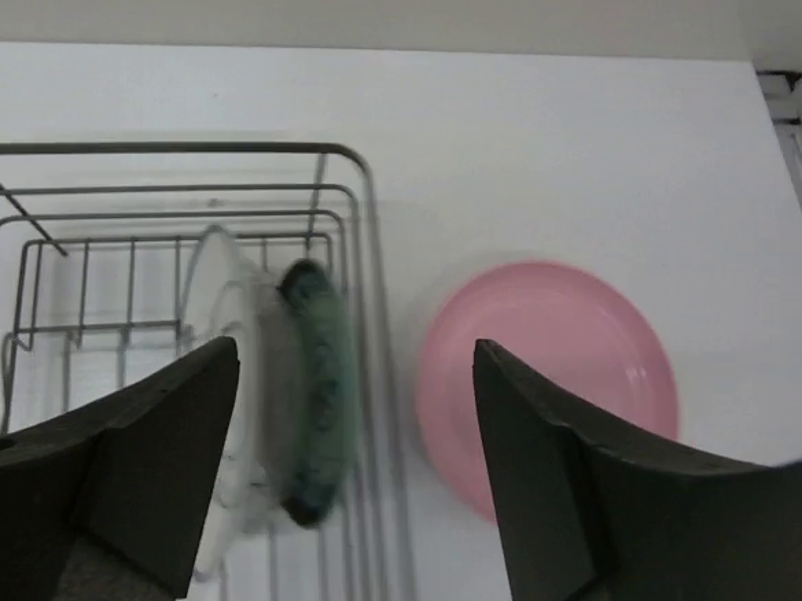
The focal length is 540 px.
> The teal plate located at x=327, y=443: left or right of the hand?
left
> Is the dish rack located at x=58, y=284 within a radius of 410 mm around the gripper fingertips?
yes
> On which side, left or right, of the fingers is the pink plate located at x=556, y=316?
right
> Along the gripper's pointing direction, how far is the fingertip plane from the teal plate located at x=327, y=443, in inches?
0.8
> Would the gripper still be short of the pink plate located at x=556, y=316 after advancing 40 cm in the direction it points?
no
